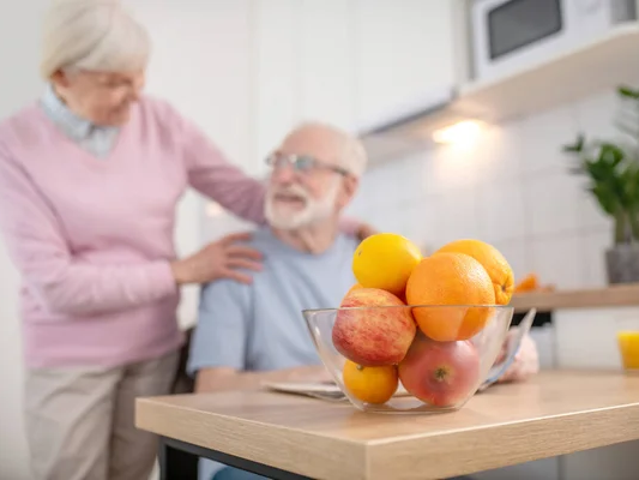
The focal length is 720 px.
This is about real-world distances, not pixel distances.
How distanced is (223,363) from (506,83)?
1096mm

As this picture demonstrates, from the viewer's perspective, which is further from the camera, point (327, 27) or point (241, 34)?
point (241, 34)

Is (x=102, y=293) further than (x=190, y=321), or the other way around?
(x=190, y=321)

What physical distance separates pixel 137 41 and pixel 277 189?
40 centimetres

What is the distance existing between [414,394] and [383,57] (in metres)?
1.93

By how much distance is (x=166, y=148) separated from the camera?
63.0 inches

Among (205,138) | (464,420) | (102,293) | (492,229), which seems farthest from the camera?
(492,229)

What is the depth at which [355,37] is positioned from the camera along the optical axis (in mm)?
2561

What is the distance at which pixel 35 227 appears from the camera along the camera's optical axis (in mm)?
1383

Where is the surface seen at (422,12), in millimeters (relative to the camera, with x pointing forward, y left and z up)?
(2238, -323, 711)

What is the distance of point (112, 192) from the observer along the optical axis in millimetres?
1459

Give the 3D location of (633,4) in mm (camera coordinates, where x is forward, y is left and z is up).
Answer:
(1698, -749, 562)

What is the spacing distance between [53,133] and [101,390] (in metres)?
0.53

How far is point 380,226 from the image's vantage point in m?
2.85

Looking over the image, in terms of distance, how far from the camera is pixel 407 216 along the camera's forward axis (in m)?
2.73

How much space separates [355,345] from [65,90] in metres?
1.07

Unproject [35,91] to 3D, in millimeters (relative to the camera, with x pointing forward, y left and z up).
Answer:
(2945, 1161, 605)

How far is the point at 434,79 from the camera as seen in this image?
2.18m

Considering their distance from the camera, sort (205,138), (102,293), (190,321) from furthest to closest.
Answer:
1. (190,321)
2. (205,138)
3. (102,293)

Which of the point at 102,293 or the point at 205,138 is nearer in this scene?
the point at 102,293

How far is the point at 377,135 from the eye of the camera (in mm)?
2363

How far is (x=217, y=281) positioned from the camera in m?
1.43

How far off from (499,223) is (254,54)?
5.31 ft
